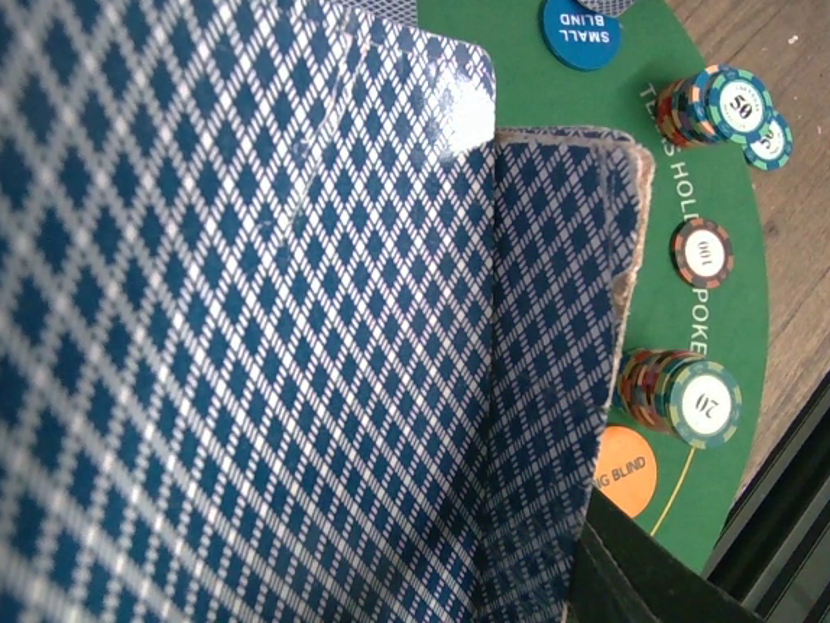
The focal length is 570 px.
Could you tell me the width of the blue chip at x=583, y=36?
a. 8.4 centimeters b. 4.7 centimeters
b. 4.7 centimeters
